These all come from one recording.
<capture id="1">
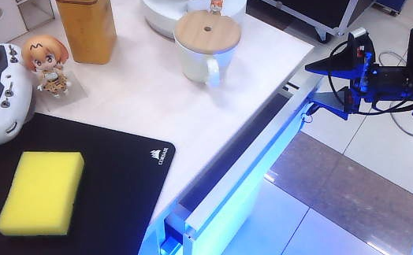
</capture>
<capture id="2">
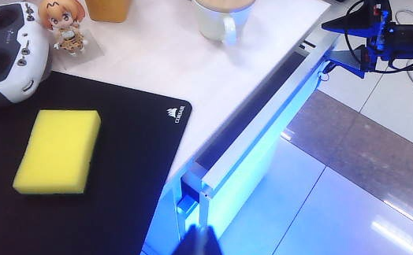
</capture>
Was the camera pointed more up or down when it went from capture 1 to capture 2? Down.
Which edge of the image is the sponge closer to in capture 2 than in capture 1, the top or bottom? Top.
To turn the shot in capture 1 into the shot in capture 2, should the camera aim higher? No.
